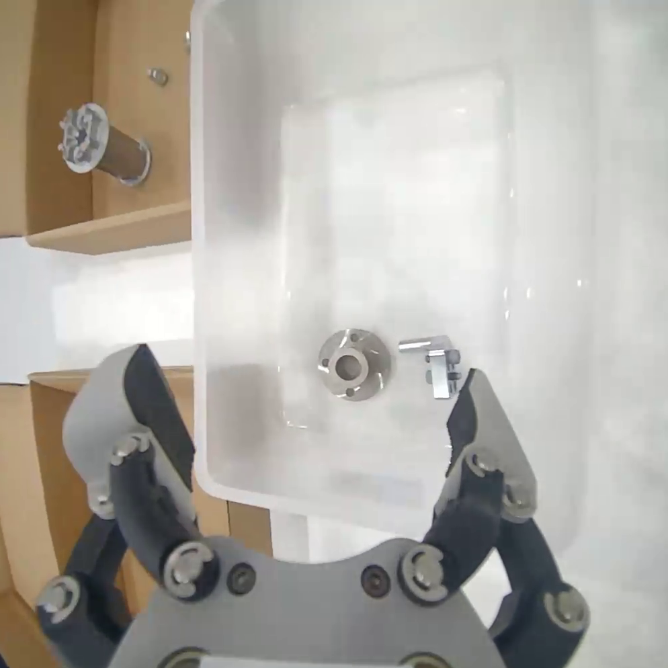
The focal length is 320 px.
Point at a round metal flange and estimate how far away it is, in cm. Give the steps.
Position in the image: (353, 363)
Opposite edges: (338, 331), (371, 397)
Size in pixels = sqrt((371 - 338)**2 + (397 - 331)**2) = 74 px
Physical size ~ 5.4 cm
Distance = focal length * physical size / size in pixels = 320 * 5.4 / 74 = 23.4 cm
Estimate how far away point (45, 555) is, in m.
0.32
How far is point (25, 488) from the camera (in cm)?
32.4
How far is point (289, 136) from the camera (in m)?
0.25
